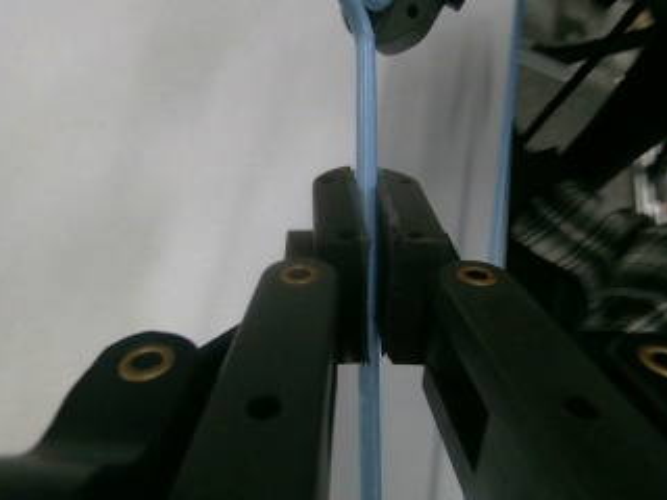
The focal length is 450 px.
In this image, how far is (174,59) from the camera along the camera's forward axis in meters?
0.24

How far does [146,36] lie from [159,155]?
7.3cm

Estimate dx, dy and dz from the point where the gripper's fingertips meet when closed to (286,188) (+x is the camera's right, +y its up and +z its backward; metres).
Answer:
(-0.029, 0.027, -0.123)

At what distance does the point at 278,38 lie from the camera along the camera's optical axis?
0.26 meters

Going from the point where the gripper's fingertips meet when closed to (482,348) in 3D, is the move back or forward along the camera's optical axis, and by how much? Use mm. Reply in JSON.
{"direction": "back", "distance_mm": 44}

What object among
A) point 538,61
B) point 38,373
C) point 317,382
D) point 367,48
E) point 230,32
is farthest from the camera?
point 538,61

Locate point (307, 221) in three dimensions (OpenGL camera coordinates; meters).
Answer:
(-0.013, 0.014, -0.228)

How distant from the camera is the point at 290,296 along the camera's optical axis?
0.07 m

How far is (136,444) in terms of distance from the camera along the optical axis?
5.1cm

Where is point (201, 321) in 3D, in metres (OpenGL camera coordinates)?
(-0.057, -0.031, -0.197)

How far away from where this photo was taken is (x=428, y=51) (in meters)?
0.29

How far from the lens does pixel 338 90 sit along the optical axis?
26.2 centimetres

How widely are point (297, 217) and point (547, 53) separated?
1.26 metres

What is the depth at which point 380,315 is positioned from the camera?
0.10 meters

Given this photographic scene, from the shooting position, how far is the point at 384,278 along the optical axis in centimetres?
9.3

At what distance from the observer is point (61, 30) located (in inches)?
8.99

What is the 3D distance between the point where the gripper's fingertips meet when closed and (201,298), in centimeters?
11.5

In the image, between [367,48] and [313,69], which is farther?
[313,69]

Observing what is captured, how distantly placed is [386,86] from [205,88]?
0.349 ft

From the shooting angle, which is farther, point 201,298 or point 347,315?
point 201,298

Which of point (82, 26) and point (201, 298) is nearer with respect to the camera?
point (201, 298)

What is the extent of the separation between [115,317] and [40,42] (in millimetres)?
146

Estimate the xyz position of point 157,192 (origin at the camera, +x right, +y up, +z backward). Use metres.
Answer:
(-0.083, 0.027, -0.212)

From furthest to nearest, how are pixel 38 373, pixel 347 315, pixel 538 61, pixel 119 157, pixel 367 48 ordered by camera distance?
pixel 538 61 > pixel 119 157 > pixel 38 373 > pixel 367 48 > pixel 347 315

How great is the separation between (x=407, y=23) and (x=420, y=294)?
7.1 centimetres

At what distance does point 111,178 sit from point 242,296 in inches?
3.23

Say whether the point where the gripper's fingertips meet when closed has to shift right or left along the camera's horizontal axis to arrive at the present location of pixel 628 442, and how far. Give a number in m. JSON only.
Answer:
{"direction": "right", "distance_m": 0.027}
